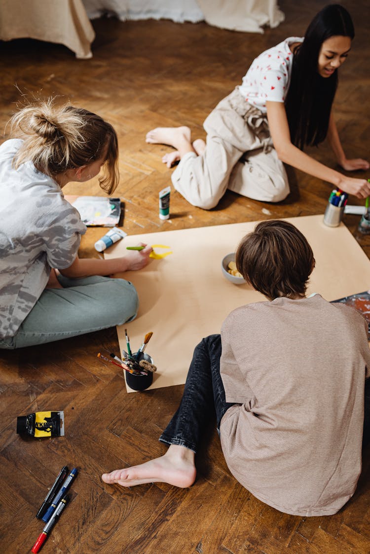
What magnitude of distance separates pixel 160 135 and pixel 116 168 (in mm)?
864

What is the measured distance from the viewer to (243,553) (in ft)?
3.58

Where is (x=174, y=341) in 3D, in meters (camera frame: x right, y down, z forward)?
(-0.03, 0.20, 1.47)

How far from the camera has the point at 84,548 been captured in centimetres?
108

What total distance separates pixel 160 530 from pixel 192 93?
218 centimetres

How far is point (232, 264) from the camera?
163 centimetres

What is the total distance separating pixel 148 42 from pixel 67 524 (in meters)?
2.83

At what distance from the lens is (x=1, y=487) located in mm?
1167

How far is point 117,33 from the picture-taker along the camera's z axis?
3.09 m

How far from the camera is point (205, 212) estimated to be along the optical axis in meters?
1.92

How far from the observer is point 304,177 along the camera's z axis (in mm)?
2109

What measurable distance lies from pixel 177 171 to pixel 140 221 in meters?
0.30

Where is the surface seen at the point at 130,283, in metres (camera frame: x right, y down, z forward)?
(-0.18, 0.02, 1.52)

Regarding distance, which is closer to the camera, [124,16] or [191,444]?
[191,444]

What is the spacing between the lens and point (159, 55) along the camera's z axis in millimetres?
2885

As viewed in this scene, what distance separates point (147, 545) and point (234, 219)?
47.8 inches

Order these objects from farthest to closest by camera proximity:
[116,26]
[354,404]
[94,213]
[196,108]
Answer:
[116,26] > [196,108] > [94,213] > [354,404]

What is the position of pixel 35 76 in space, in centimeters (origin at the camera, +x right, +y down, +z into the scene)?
(-84, -114, 265)

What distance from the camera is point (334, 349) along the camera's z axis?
2.96 ft

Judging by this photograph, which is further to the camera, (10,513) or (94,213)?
(94,213)

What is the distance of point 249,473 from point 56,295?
748 millimetres

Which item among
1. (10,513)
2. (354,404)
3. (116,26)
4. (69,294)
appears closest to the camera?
(354,404)

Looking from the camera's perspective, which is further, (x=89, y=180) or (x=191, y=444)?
(x=89, y=180)
